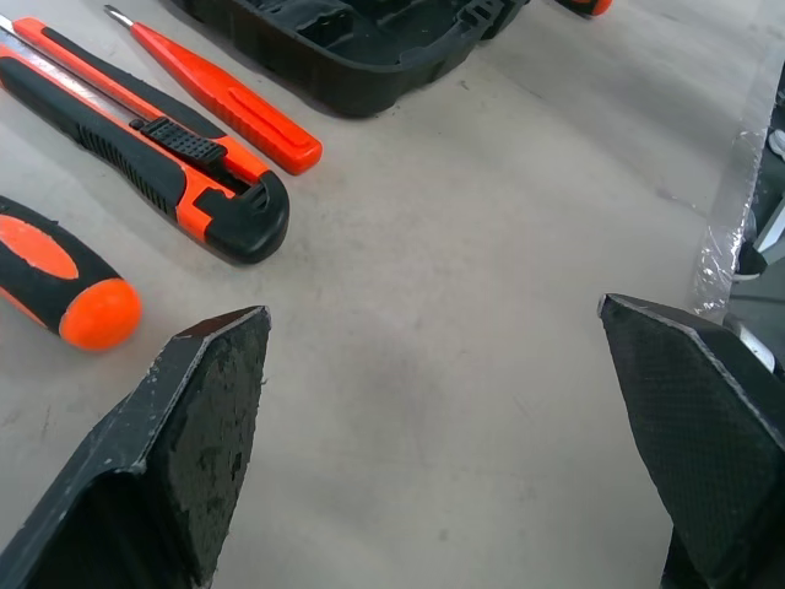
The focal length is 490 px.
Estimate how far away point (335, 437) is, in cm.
13.1
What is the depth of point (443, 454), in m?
0.14
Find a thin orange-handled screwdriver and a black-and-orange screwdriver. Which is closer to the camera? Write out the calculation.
Thin orange-handled screwdriver: at (274, 134), depth: about 18.1 cm
Black-and-orange screwdriver: at (55, 279), depth: about 11.8 cm
Compare the depths: 11.8 < 18.1
Closer: black-and-orange screwdriver
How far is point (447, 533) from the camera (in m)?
0.13
